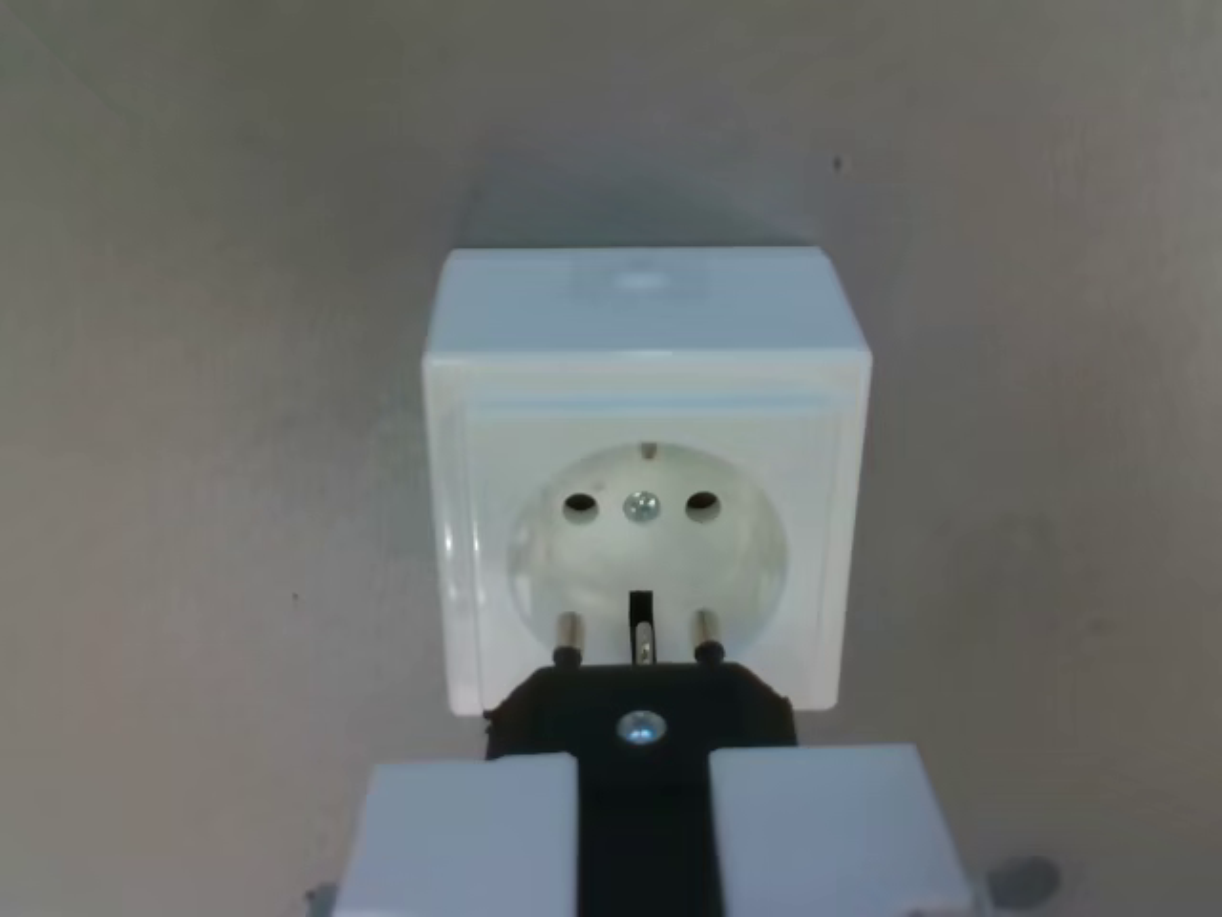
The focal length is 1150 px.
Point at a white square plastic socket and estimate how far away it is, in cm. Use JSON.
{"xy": [646, 411], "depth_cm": 15.4}
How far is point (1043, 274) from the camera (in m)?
0.201
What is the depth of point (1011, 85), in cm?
18.7
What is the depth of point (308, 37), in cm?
18.0
